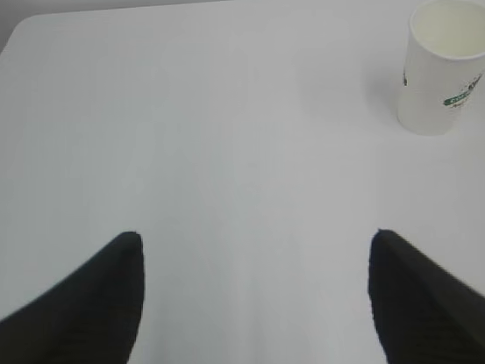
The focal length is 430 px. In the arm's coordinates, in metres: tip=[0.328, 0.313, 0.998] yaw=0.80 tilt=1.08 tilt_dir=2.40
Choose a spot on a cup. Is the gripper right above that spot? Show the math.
Cup: pixel (455, 32)
Going straight down, the gripper lands: below the picture
Offset right in the picture ~ 0.191 m
Offset up in the picture ~ 0.318 m
Picture right, in the arm's axes = (cos(yaw), sin(yaw)) = (cos(0.80), sin(0.80)) = (0.697, 0.717)
Picture up, in the arm's axes = (-sin(yaw), cos(yaw)) = (-0.717, 0.697)
Move = offset right * picture right + offset up * picture up = 0.191 * (0.697, 0.717) + 0.318 * (-0.717, 0.697) = (-0.095, 0.359) m
New position = tip + move = (0.328, 0.313) + (-0.095, 0.359) = (0.233, 0.672) m
Length of the move = sqrt((-0.095)**2 + 0.359**2) = 0.371 m
Lined up (within 0.02 m)? 0.371 >= 0.02, so no
